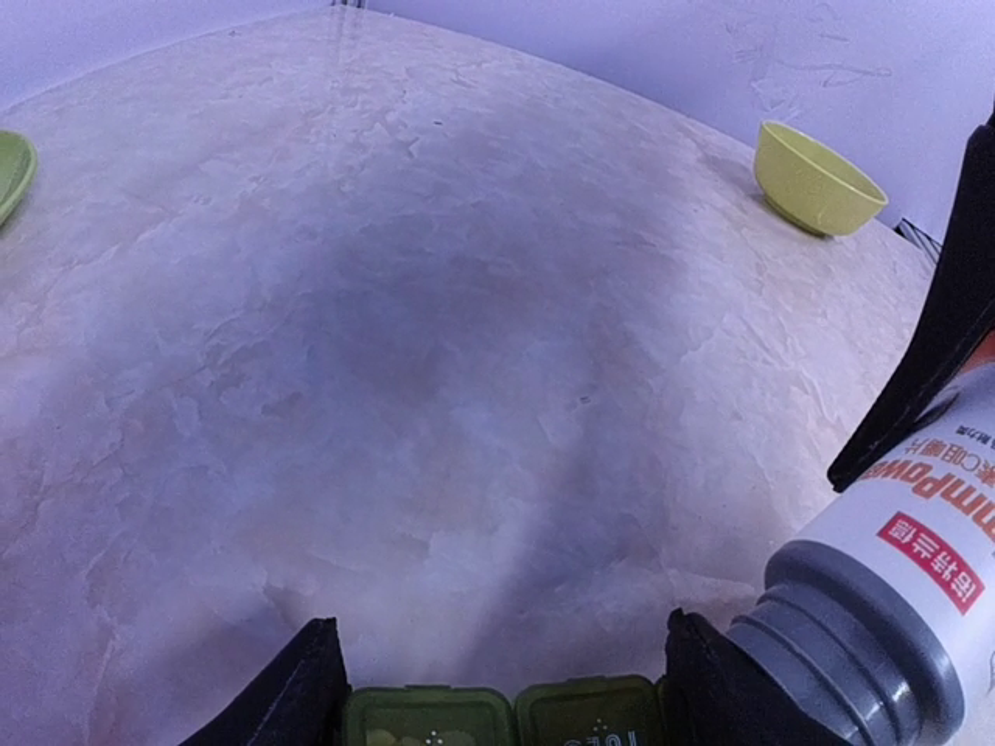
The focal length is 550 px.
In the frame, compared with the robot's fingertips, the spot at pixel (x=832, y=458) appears higher.
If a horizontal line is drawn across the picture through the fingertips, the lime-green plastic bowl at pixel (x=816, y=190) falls above it.
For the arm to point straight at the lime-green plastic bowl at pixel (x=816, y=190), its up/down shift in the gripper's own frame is 6.0 cm up.
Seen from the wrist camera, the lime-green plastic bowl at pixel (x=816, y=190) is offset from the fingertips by 21.3 cm to the right.
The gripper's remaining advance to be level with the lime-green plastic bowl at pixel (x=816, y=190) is 27.1 cm.
